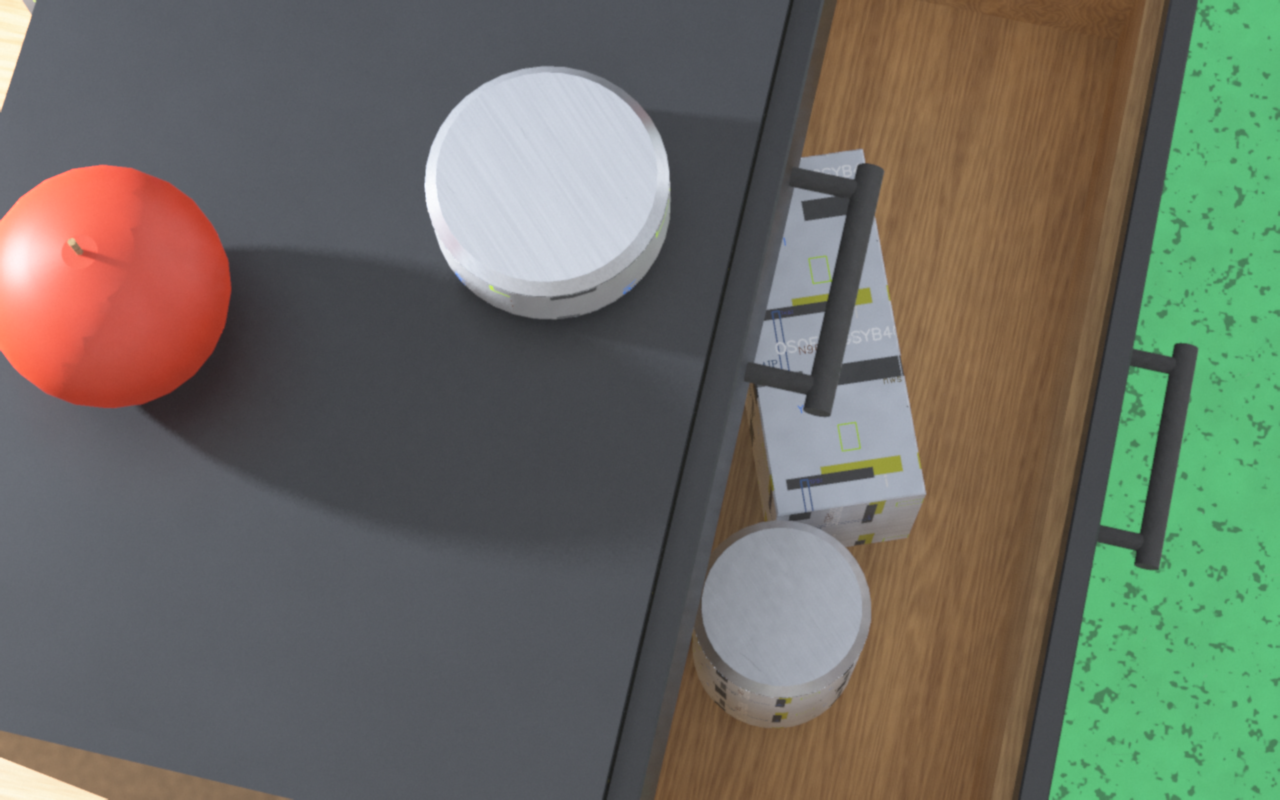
How far apart are the spot at (354, 438) and the spot at (654, 420) in real space, point to point? Use centimeters. No need to be exact. Tell me briefly.
Around 11 cm, point to point.

How far apart are the spot at (936, 635) and the can near (549, 192) in real space, point to point? Use centimeters. No need to be exact. Tell me briefly.
Roughly 36 cm in a straight line.

Please determine how far apart the spot at (818, 2) and the spot at (1186, 84) are. Use centimeters. No need to be exact. Tell me briefly.
approx 124 cm

Please report the distance between the lens and the can near (549, 192). Use centimeters. No need to be exact. Tell me briefly.
Close to 81 cm.

